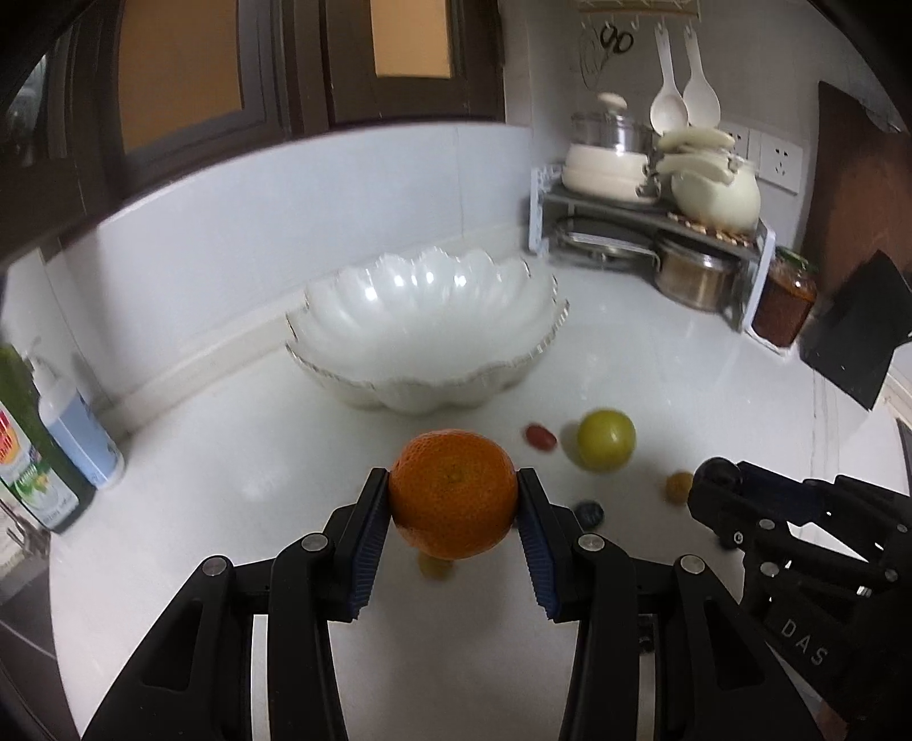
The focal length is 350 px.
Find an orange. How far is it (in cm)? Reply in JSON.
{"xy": [454, 495], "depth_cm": 9.7}
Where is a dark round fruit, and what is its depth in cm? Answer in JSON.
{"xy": [590, 516], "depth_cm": 21.3}
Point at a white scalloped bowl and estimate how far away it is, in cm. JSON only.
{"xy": [419, 336], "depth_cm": 40.1}
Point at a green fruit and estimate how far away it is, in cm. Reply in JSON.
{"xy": [606, 436], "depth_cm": 23.2}
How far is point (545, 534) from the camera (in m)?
0.078
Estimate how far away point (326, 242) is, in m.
0.410
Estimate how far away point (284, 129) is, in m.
0.376
